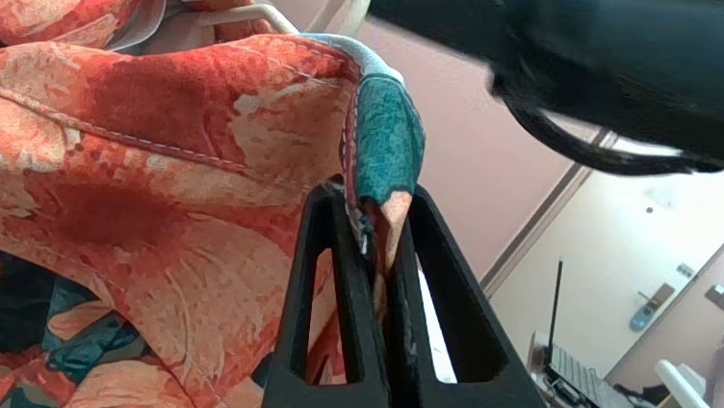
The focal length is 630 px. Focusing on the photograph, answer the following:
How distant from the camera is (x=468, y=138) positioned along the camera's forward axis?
2732 mm

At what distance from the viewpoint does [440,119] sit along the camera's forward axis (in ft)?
8.96

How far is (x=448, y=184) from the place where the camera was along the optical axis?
9.005ft

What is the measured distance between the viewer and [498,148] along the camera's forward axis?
8.916 feet

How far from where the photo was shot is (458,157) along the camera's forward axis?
2740 mm

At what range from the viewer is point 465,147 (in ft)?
8.97

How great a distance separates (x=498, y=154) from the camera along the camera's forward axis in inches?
107.08

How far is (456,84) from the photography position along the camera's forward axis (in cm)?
273.6

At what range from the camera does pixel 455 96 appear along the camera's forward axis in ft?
8.98
